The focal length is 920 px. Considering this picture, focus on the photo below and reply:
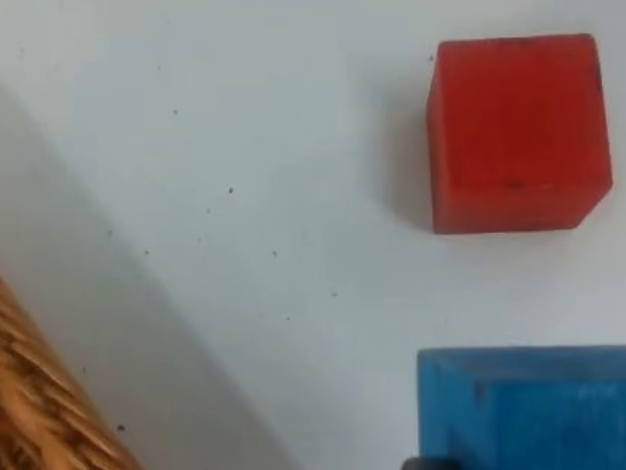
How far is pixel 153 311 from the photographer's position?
1.049 ft

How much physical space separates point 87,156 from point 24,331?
96 mm

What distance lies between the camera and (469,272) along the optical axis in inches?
12.53

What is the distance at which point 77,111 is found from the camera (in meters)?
0.34

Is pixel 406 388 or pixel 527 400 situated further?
pixel 406 388

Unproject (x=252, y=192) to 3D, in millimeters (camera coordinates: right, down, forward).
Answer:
(-22, -15, 330)

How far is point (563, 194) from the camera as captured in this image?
0.28 meters

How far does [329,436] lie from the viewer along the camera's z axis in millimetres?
306

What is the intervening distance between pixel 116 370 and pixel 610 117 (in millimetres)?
194

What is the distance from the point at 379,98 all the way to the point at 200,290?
0.10m

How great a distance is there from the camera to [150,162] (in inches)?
13.17

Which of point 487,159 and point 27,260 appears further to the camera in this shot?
point 27,260

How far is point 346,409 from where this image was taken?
1.009ft

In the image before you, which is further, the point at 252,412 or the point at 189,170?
the point at 189,170

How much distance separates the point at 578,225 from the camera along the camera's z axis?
1.041 ft

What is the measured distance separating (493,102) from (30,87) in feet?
0.56

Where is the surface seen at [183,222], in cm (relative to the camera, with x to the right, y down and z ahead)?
(-4.6, -0.4, 32.8)
